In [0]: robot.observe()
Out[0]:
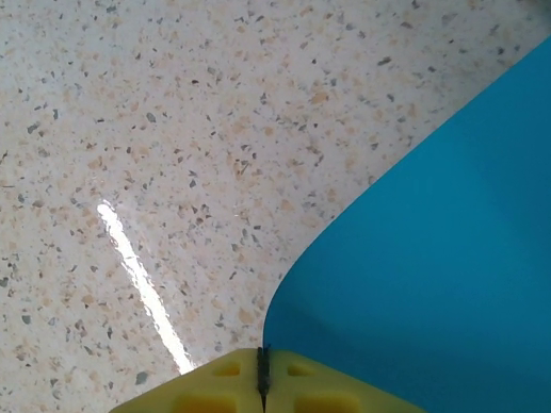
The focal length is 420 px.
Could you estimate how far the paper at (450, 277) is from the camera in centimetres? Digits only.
12.1

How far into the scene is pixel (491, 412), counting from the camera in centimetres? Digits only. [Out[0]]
11.4

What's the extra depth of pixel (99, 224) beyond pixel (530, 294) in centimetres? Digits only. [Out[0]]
2.9

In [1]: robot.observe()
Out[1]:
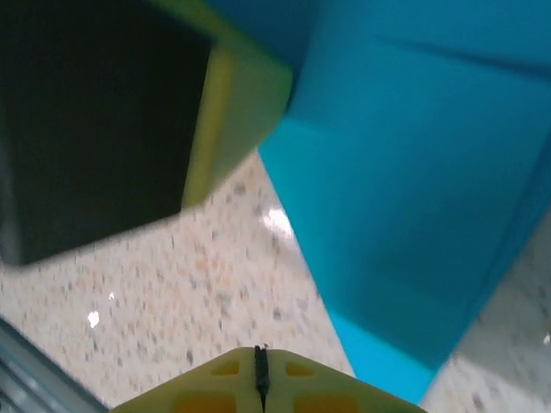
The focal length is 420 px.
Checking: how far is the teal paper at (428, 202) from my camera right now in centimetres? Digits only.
9.4

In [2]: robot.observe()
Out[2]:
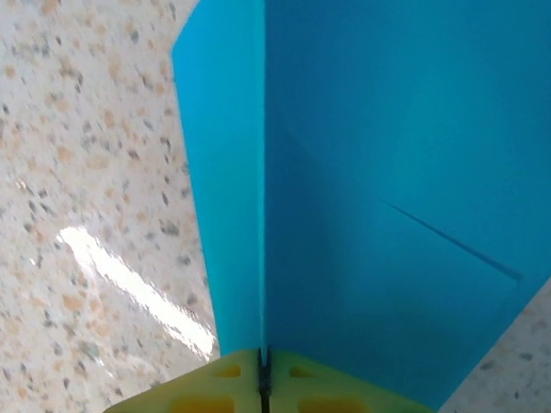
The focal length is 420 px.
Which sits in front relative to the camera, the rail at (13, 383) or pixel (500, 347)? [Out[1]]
pixel (500, 347)

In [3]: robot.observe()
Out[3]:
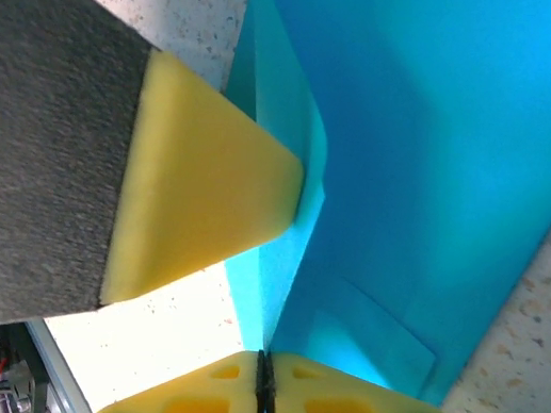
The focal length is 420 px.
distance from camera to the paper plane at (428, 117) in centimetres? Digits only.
8.8

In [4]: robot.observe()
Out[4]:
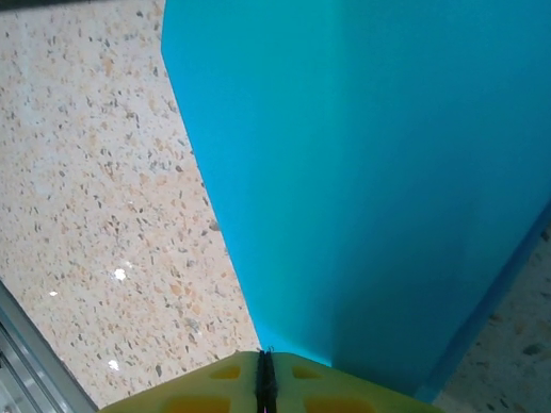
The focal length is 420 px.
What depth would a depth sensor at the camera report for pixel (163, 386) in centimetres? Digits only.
7.1

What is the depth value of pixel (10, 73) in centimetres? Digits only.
18.2

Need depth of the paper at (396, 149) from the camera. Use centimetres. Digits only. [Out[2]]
9.4

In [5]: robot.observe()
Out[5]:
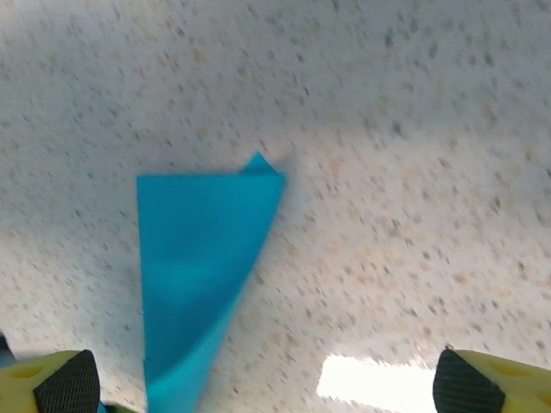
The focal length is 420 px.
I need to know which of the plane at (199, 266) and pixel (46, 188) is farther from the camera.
pixel (46, 188)

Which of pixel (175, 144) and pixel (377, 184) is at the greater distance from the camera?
pixel (175, 144)

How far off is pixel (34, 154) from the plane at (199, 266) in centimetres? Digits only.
14.6

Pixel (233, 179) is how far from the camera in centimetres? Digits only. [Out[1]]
12.2

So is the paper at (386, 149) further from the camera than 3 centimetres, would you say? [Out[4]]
yes

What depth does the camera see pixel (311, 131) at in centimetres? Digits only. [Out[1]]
10.5

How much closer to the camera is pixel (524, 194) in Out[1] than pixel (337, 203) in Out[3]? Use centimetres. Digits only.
2.2

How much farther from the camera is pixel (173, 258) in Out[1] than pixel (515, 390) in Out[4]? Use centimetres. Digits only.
6.8

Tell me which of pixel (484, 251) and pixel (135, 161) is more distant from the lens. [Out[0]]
pixel (135, 161)

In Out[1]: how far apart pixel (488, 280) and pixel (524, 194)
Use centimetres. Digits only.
2.0

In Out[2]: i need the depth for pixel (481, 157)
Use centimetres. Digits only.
9.2

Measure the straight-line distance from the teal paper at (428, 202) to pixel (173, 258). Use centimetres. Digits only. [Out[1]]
8.8

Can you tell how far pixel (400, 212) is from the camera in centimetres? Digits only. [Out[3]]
9.4

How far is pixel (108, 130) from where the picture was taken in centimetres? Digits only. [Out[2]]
10.3

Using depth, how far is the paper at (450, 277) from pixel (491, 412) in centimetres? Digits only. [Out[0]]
3.8

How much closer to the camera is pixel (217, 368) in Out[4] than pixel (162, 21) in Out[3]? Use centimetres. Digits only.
7.9

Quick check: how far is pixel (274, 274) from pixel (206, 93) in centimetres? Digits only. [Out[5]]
8.8

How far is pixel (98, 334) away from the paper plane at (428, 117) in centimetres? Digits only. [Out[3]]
21.2

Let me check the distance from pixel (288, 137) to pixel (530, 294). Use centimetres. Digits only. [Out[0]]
8.5

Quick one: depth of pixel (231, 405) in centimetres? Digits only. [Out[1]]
6.9

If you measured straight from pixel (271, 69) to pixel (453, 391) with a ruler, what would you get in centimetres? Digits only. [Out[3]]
9.0

